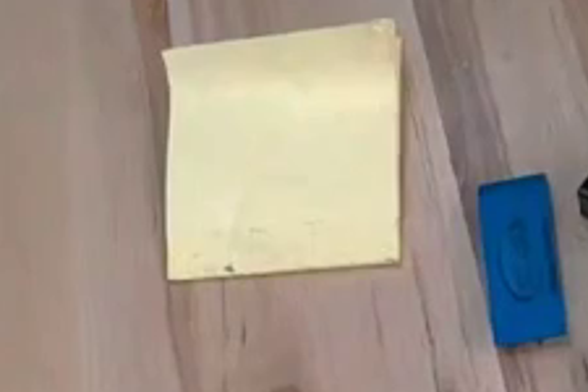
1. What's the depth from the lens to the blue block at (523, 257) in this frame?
22.9cm from the camera.
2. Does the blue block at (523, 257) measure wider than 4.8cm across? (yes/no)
no
